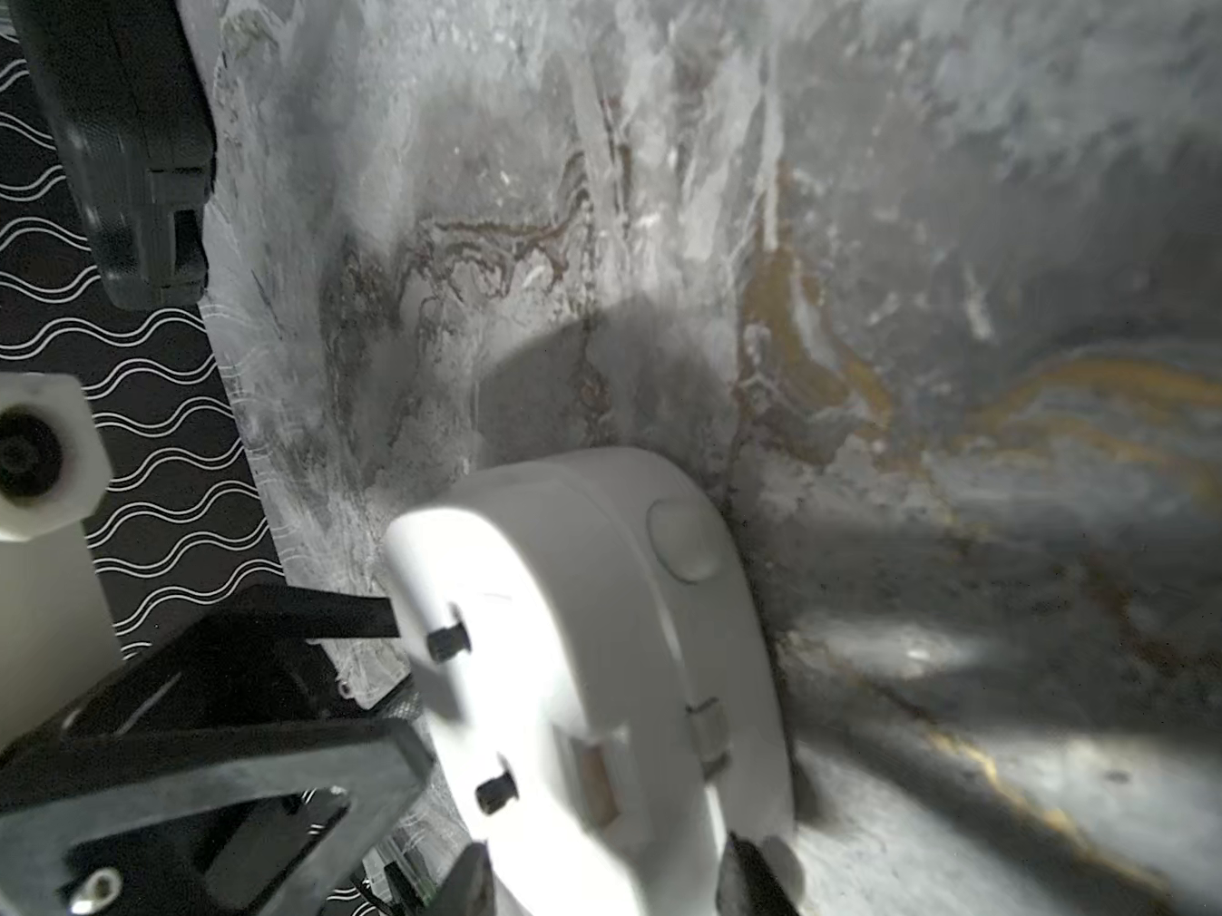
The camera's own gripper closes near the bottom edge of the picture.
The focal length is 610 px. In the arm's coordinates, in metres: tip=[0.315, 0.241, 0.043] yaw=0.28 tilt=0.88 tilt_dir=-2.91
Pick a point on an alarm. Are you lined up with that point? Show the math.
Alarm: pixel (590, 707)
Going straight down, the gripper lands at: (618, 879)
Gap right in the image ≈ -0.008 m
Gap up in the image ≈ 0.025 m
Image right, in the arm's axes = (cos(yaw), sin(yaw)) = (cos(0.28), sin(0.28)) = (0.961, 0.276)
Image up, in the arm's axes = (-sin(yaw), cos(yaw)) = (-0.276, 0.961)
Move = gap right · image right + gap up · image up = -0.008 · (0.961, 0.276) + 0.025 · (-0.276, 0.961) = (-0.015, 0.022) m
New position = tip + move = (0.315, 0.241) + (-0.015, 0.022) = (0.300, 0.263) m
Distance to move = √((-0.015)² + 0.022²) = 0.027 m
Lined up (within 0.02 m)? 0.027 ≥ 0.02, so no
